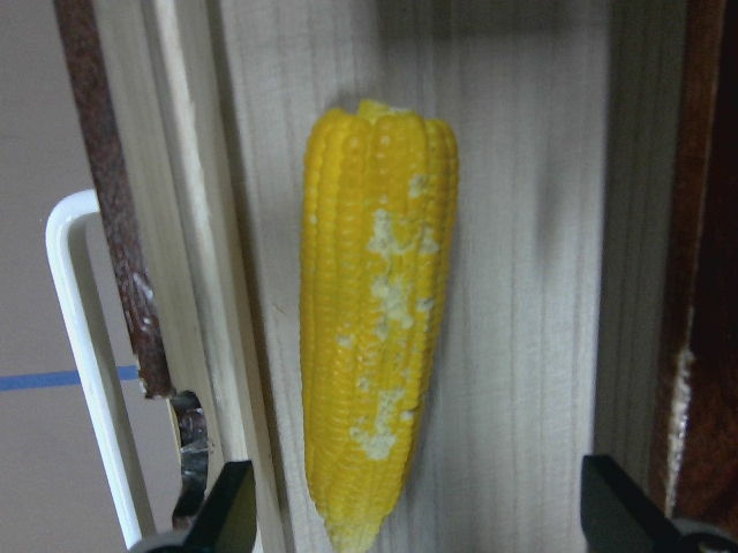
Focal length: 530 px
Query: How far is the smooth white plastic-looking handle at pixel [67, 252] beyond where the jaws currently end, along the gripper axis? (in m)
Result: 0.017
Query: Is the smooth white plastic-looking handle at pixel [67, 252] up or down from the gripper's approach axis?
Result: up
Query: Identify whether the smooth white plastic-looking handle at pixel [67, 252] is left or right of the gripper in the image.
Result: left
